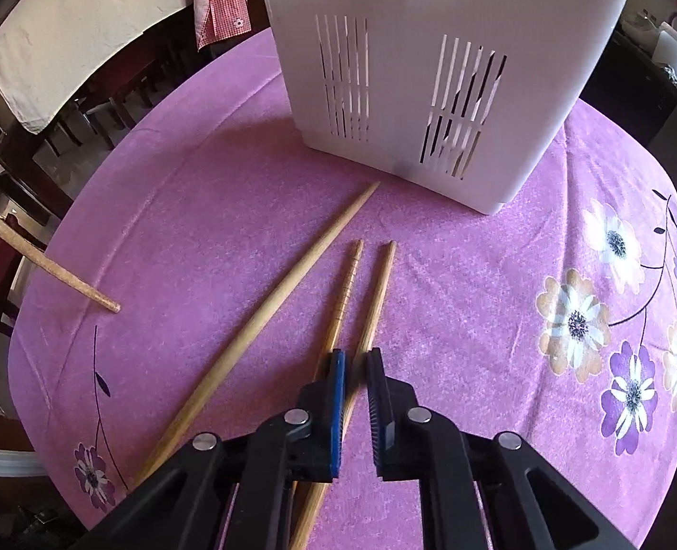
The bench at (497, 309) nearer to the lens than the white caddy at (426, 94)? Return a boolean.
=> False
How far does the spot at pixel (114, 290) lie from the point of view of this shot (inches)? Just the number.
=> 6.1
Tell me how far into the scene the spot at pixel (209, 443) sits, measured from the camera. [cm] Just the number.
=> 6.4
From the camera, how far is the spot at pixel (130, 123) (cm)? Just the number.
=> 114.1
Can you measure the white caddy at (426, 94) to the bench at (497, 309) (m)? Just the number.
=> 0.107
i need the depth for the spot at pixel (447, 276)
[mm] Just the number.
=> 141
